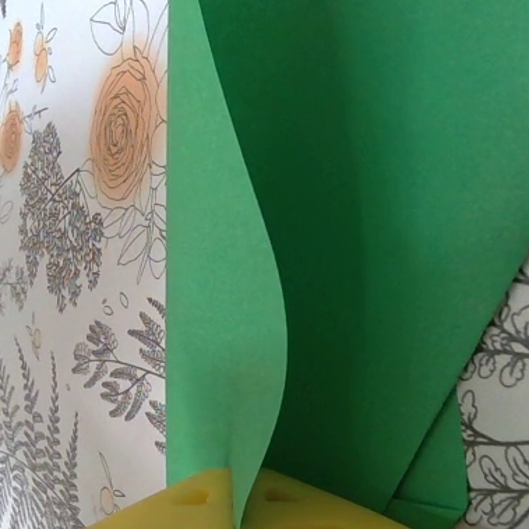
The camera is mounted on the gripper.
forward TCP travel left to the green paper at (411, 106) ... 9 mm
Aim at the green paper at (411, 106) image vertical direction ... up
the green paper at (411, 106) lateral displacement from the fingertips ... 24 mm right
